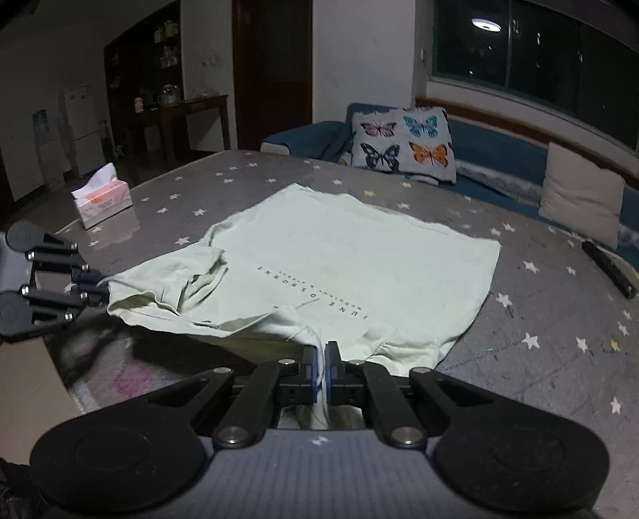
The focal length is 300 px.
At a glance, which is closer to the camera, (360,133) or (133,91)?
(360,133)

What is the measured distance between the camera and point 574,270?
0.367 metres

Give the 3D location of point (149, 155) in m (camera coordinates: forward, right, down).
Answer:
(3.553, -2.455, -1.746)

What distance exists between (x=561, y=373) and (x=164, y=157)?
4295mm

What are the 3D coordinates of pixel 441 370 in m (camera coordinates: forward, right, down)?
(0.243, 0.110, 0.084)

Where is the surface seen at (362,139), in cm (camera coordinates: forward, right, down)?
(157.3, 24.8, -78.4)

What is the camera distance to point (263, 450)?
0.173 ft

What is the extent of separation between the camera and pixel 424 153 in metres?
1.480

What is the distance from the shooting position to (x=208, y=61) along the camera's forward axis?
2.243m

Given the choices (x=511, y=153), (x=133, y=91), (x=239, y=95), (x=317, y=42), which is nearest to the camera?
(x=511, y=153)

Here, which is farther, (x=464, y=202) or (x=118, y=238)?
(x=464, y=202)

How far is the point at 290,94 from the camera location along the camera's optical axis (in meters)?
2.168

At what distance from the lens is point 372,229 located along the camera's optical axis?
0.432m

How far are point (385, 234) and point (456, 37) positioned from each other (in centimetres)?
257.2

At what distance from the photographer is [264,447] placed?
5.4cm

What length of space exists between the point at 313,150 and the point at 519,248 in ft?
4.829

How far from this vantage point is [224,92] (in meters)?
2.384

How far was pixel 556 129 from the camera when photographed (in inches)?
61.55

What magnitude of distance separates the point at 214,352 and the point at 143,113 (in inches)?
109.12

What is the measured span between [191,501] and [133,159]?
11.924ft

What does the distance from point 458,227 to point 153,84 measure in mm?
4081

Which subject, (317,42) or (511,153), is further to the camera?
(317,42)

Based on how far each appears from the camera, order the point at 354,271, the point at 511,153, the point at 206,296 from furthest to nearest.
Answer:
1. the point at 511,153
2. the point at 354,271
3. the point at 206,296
